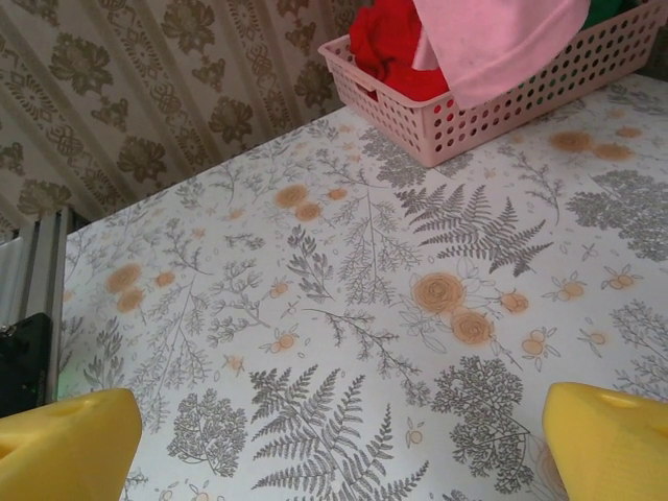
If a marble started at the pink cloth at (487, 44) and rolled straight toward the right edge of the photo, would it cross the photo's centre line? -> No
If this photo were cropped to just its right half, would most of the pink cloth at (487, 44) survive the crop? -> Yes
